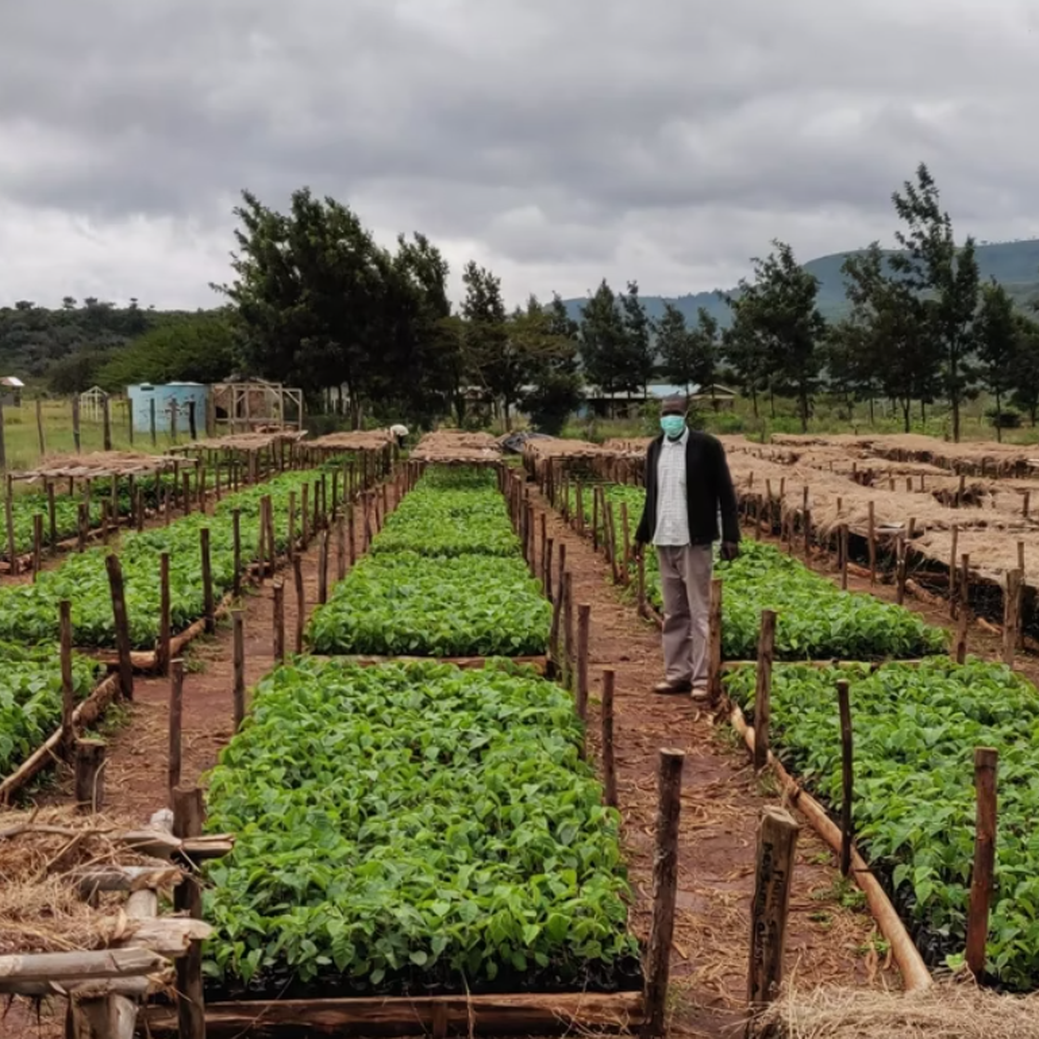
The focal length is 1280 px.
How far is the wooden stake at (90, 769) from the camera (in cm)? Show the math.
Edge pixels: (91, 736), (86, 811)
True size ≈ 27.8 cm
Size in pixels = √((91 − 86)² + (811 − 736)²) = 75 px
Depth = focal length × true size / size in pixels = 1280 × 27.8 / 75 = 474.5 cm
